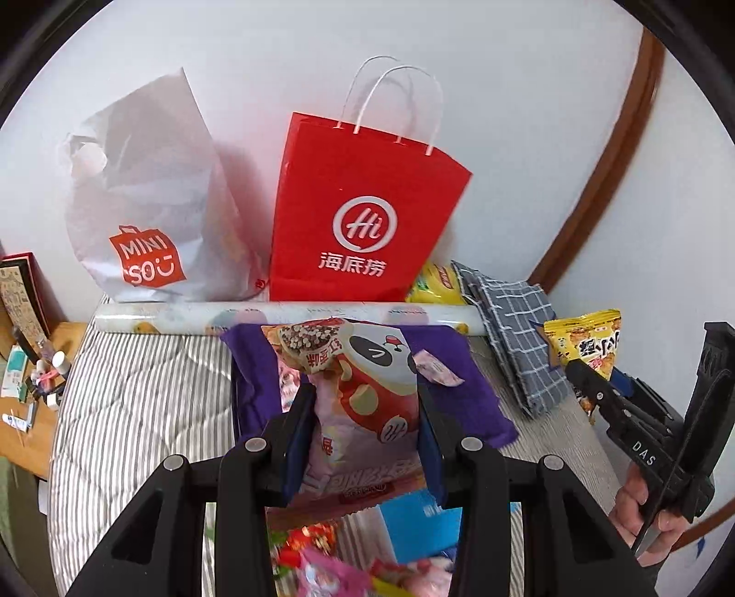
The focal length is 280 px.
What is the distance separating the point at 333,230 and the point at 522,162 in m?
0.410

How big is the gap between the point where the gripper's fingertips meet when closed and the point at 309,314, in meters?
0.251

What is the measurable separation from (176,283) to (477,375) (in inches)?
16.95

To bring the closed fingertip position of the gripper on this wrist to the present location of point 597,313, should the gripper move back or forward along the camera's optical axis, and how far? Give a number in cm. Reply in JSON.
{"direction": "forward", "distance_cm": 3.8}

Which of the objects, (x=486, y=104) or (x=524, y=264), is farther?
(x=524, y=264)

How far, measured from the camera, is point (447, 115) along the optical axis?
0.346 metres

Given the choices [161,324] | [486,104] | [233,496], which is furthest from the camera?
[486,104]

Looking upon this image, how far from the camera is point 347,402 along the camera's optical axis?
8.6 centimetres

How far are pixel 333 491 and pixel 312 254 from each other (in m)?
0.329

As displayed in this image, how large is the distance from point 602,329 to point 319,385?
21.5 centimetres

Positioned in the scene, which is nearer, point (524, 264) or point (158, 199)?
point (158, 199)

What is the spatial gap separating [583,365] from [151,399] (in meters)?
0.420

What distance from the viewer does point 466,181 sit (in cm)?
32.2

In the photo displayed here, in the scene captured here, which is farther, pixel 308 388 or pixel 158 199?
pixel 158 199

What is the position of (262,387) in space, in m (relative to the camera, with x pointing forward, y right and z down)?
(0.309, -0.116, 0.080)

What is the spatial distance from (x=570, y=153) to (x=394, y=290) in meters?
0.521

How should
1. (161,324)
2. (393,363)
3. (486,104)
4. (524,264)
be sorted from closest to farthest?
(393,363), (161,324), (486,104), (524,264)

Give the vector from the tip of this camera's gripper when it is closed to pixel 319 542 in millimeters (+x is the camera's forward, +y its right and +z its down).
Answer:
(54, -37, 156)

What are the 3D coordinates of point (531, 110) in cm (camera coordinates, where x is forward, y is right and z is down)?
(33.9, 31.0, -38.3)

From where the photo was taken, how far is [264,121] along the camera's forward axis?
0.301 m

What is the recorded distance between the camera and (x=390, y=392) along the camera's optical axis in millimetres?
89

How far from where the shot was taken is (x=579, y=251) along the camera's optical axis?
1.858 feet

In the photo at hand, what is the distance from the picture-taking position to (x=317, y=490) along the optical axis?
0.284ft

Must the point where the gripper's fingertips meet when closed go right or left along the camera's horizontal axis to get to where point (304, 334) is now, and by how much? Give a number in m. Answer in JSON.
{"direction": "left", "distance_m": 0.021}

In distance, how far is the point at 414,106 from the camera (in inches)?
12.94

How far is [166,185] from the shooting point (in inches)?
8.11

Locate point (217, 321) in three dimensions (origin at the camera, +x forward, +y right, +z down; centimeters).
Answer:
(31.9, -18.1, 0.2)
